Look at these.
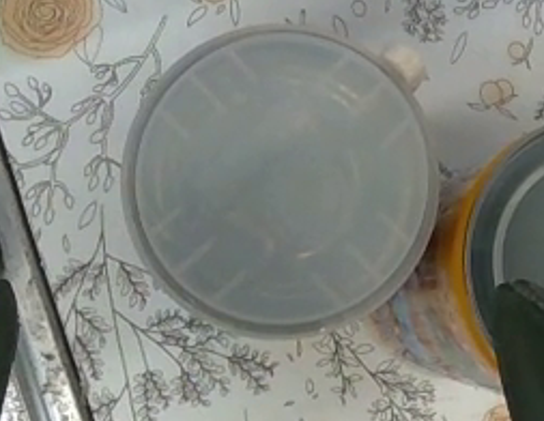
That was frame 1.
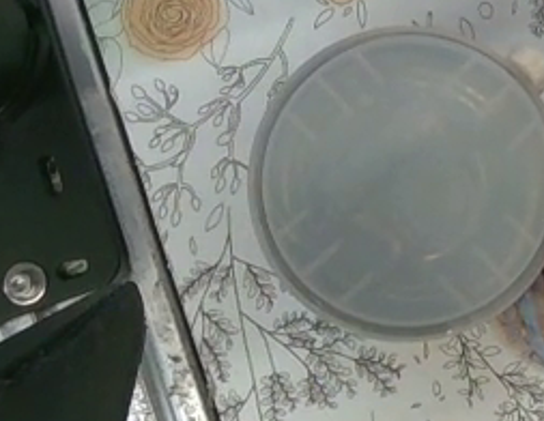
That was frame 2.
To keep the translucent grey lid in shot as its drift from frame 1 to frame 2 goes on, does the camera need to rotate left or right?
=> right
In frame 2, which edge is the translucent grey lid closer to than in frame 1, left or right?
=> right
